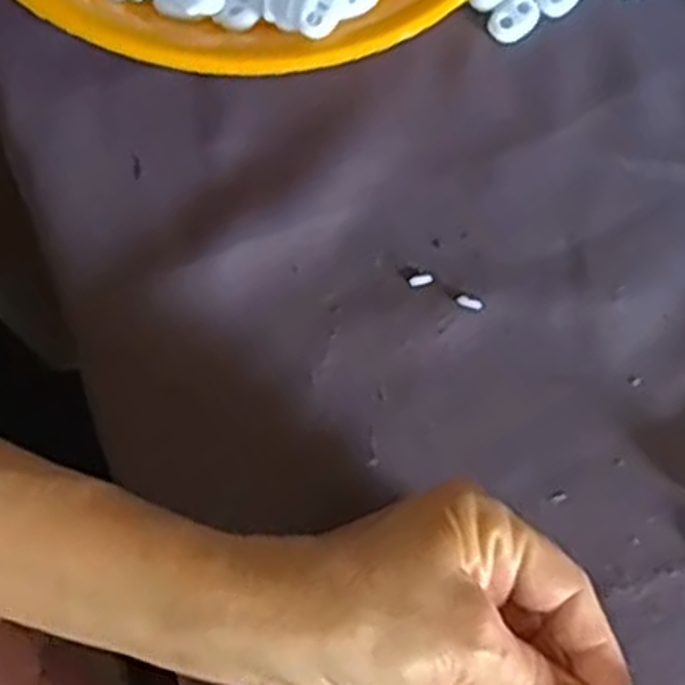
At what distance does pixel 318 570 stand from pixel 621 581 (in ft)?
0.435

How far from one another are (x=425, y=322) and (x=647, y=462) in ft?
0.302

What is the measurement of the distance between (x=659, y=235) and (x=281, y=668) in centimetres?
22.1

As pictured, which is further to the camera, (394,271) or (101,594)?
(394,271)

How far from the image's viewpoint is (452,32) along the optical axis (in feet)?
1.323

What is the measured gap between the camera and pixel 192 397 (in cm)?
35.5

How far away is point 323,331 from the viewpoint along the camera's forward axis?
1.221 ft

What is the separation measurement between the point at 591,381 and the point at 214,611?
17.2 centimetres

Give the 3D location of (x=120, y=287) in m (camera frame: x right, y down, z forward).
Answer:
(-0.080, -0.020, 0.359)

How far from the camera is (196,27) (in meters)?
0.368

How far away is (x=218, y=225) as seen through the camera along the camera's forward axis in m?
0.373

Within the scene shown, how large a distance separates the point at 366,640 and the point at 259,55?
0.663 ft

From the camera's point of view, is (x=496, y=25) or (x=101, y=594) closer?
(x=101, y=594)

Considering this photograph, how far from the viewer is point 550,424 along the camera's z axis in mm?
373

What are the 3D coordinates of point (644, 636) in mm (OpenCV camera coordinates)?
(100, 98, 358)

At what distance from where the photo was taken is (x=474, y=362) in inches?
14.76

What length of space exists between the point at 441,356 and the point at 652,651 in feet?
0.394

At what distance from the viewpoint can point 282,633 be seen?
271mm

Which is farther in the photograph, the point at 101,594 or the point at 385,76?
the point at 385,76

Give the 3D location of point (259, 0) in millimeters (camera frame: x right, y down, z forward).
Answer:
(-31, -127, 369)

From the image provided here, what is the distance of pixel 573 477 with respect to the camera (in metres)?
0.371
